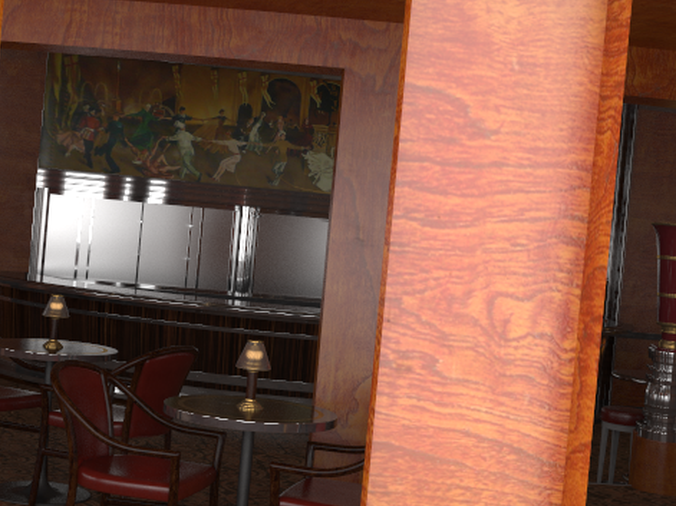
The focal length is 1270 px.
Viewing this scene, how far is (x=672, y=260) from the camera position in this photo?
7768 mm

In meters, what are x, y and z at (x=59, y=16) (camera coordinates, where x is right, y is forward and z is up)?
(-1.13, 5.09, 0.96)

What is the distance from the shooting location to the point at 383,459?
265cm

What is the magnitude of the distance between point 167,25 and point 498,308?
2.82m

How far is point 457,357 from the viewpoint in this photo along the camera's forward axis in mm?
2658

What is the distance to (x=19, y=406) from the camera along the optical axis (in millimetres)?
6163

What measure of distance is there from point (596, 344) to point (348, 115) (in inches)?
106

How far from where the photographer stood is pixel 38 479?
19.1 feet

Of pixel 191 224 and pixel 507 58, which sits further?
pixel 191 224

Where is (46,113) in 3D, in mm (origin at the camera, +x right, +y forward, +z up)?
(-3252, 14045, 1554)

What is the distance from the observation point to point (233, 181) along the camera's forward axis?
14.5 m

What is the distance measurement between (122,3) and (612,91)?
9.69ft

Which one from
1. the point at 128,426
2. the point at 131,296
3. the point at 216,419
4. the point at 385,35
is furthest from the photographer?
the point at 131,296

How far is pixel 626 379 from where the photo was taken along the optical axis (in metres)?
9.16

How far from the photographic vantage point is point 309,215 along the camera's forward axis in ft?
48.9

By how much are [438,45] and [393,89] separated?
248 cm

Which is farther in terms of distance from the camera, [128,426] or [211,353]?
[211,353]

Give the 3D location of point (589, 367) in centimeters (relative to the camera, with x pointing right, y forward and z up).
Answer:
(50, 257, -23)

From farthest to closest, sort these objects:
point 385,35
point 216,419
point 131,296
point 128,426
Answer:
point 131,296, point 128,426, point 385,35, point 216,419

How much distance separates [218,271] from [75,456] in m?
10.1

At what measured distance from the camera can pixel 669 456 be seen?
7.73m

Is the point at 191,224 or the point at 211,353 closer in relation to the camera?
the point at 211,353

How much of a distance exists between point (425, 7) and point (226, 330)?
930cm
